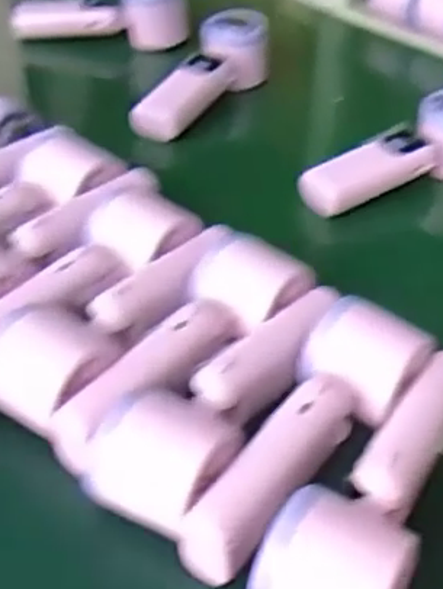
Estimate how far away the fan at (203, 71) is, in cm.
74.5
